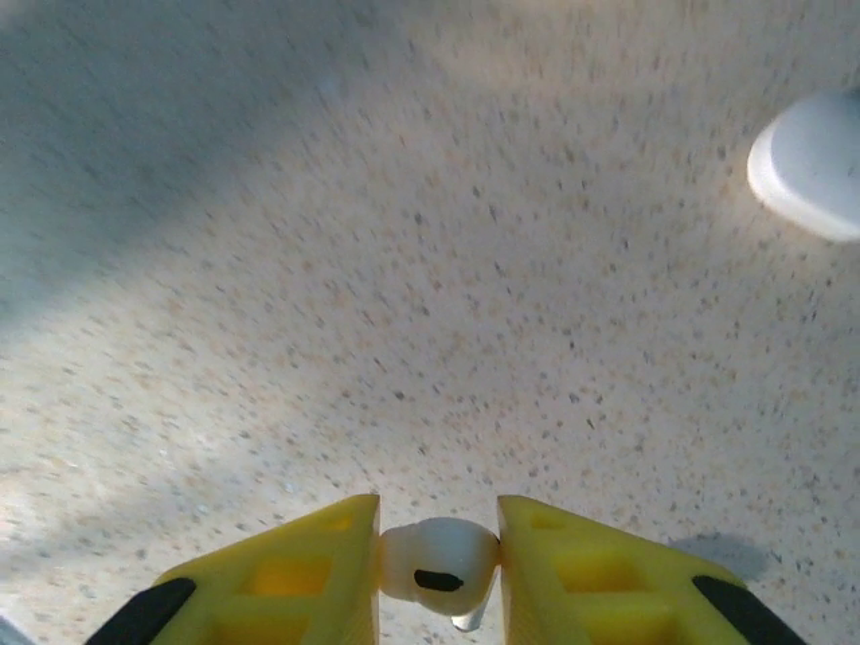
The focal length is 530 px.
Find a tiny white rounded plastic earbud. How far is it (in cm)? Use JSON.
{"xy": [437, 563], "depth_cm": 8.3}
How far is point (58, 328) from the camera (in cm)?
24.1
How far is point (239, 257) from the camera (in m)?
0.231
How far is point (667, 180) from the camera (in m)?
0.210
